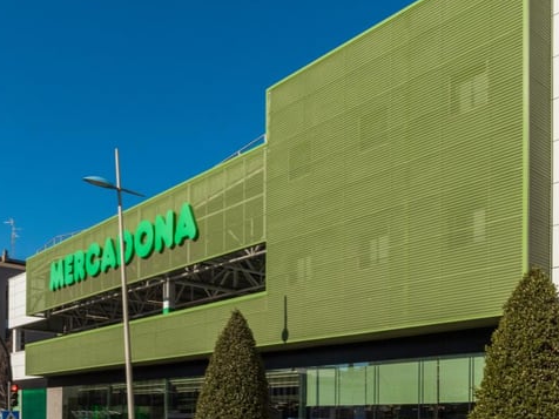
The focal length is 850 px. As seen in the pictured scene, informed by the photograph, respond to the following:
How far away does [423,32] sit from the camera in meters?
21.8

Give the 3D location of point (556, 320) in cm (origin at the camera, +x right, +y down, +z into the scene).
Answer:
(395, 160, 1230)

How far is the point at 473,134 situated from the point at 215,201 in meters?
12.0

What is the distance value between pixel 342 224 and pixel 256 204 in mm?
4857

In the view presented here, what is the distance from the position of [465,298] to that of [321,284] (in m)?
5.53

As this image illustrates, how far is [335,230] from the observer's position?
23942 millimetres

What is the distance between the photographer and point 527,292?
12.6 m

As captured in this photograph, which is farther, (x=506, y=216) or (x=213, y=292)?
(x=213, y=292)

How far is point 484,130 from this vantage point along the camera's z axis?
65.1ft

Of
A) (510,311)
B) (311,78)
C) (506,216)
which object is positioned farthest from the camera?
(311,78)

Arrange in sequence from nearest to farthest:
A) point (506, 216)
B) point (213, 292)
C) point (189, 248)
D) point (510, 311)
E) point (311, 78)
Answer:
point (510, 311), point (506, 216), point (311, 78), point (189, 248), point (213, 292)

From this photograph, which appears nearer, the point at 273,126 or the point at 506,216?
the point at 506,216

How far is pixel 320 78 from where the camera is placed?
25.2 meters

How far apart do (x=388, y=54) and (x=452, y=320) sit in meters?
7.33

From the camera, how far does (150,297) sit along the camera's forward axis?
128 feet

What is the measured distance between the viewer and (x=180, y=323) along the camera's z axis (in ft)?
105

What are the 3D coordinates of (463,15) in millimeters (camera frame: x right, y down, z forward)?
(4405, -4650, 20693)

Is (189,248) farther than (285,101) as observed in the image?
Yes

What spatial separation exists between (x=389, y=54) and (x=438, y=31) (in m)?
1.76

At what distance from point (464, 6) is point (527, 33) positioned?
7.17ft

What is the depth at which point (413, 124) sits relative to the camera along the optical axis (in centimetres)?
2170

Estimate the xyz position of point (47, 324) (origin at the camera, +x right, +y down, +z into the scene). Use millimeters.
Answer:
(-13218, 6558, 47764)

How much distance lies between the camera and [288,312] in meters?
25.7
